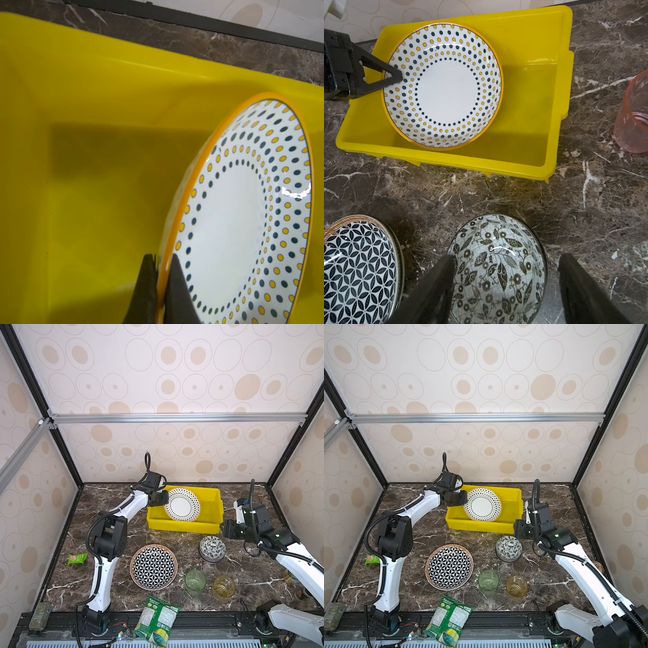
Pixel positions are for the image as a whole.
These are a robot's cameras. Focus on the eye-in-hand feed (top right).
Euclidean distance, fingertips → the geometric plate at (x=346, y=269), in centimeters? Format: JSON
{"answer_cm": 40.1}
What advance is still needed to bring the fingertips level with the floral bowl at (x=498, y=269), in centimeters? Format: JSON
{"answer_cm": 9.5}
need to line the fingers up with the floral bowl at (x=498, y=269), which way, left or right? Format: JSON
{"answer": "left"}
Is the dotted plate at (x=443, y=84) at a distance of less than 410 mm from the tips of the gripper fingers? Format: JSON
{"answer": true}
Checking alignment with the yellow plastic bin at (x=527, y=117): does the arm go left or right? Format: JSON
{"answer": "right"}
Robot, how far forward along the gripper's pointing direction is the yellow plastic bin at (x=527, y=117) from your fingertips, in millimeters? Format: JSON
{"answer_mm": 271}
